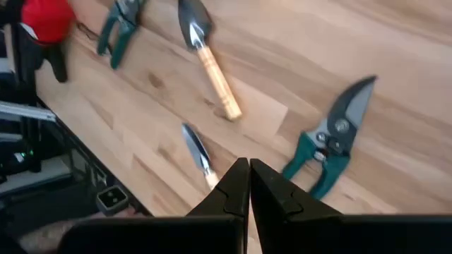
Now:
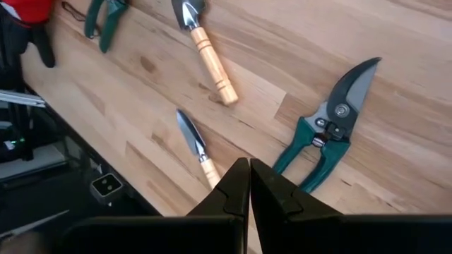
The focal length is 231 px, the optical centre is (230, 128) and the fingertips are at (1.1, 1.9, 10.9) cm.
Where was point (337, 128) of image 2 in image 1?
[337, 143]
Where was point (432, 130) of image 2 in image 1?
[430, 145]
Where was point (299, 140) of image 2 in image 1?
[301, 154]
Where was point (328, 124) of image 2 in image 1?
[329, 139]
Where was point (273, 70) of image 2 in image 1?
[276, 86]
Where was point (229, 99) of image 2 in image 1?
[233, 114]
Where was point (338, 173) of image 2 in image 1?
[340, 187]
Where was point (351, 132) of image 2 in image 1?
[351, 147]
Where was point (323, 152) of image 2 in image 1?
[325, 166]
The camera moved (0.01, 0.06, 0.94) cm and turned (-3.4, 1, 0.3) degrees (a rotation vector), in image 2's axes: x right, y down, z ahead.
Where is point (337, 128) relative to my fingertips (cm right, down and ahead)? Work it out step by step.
In image 1: (337, 143)
Lens distortion: small
With the camera's turn undone = (337, 143) rotated by (3.4, -1, -0.3) degrees = (332, 129)
Shift in x = 332 − 337 = -5 px, too small to triangulate
Estimated depth ≈ 21.1 cm
Right of the camera = (x − centre x) × depth ÷ focal length = (337 − 230) × 21.1 ÷ 231 = 9.8 cm
Down from the camera = (y − centre y) × depth ÷ focal length = (128 − 128) × 21.1 ÷ 231 = 0.0 cm
Offset = (right, down, depth) − fingertips = (9.8, 0.0, 21.1) − (1.1, 1.9, 10.9) = (8.7, -1.9, 10.2) cm
Between the fingers? no
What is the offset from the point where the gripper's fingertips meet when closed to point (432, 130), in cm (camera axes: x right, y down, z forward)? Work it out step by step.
In image 1: (430, 145)
Lens distortion: small
With the camera's turn undone = (430, 145) rotated by (3.4, -1, -0.3) degrees = (423, 130)
Shift in x = 423 − 432 = -9 px, too small to triangulate
Estimated depth ≈ 18.3 cm
Right of the camera ≈ 16.3 cm
Down from the camera ≈ 0.1 cm
Offset = (right, down, depth) − fingertips = (16.3, 0.1, 18.3) − (1.1, 1.9, 10.9) = (15.2, -1.8, 7.4) cm
Between the fingers? no
